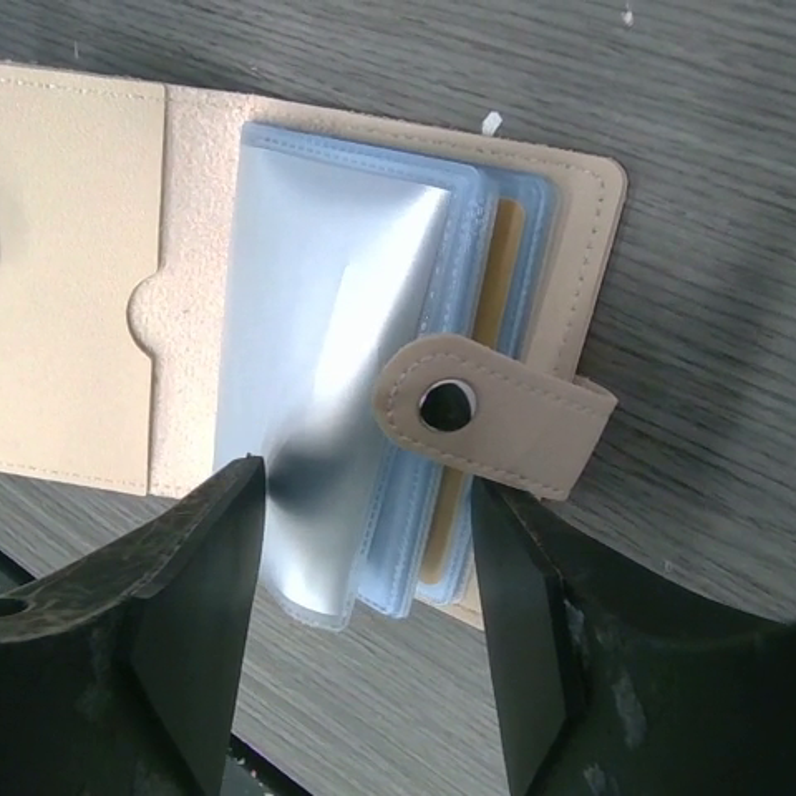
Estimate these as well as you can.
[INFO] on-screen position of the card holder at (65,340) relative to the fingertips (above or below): above
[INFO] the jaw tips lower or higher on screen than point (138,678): higher
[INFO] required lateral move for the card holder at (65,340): left
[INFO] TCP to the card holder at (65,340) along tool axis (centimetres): 4
